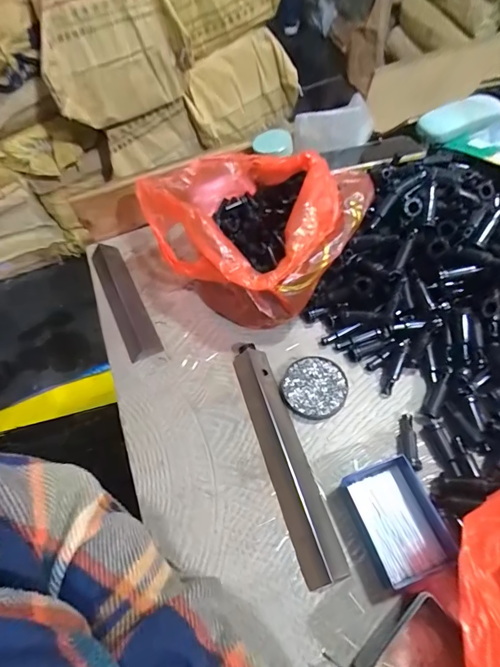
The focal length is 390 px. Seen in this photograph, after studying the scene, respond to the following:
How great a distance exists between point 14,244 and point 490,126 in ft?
6.592

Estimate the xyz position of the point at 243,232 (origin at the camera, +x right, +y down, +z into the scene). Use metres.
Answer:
(-0.010, -0.162, 0.617)

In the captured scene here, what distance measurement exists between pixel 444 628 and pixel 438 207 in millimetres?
494

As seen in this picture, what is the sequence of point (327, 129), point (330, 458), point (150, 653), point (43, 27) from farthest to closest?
point (43, 27) → point (327, 129) → point (330, 458) → point (150, 653)

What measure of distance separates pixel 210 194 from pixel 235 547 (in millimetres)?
533

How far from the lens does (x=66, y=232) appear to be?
2000 millimetres

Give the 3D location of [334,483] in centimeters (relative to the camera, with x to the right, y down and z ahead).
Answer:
(10.0, 17.8, 45.8)

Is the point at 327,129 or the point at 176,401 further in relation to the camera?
the point at 327,129

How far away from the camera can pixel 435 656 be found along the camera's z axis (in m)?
0.366

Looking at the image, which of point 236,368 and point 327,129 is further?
point 327,129

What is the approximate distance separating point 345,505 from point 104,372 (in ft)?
4.219

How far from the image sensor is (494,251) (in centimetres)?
49.7

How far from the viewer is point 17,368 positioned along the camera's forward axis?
5.623ft

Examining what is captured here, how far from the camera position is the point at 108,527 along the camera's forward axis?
0.290 metres

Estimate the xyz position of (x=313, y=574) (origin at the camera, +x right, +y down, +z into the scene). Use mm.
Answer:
(66, 253, 405)

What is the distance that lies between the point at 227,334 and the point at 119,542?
13.41 inches

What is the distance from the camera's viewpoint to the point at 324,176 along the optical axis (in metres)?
0.508

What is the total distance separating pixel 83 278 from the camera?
194.9 cm

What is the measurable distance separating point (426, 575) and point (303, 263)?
36.9 centimetres

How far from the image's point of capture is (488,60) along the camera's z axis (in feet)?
2.354

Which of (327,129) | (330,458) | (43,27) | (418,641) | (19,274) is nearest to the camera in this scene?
(418,641)

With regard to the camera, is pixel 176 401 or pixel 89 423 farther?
pixel 89 423

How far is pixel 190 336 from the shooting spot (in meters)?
0.589
